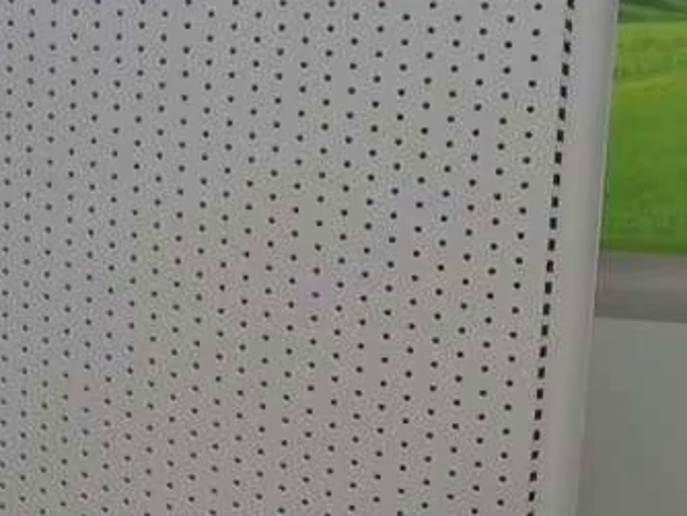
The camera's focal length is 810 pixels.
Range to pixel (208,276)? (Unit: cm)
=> 58.6 centimetres
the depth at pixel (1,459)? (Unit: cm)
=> 63.6 centimetres
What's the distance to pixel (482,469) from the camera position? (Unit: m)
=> 0.521 metres
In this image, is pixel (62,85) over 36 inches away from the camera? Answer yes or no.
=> No
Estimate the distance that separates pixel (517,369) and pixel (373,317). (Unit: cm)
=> 10.3 centimetres
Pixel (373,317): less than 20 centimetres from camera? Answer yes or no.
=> No
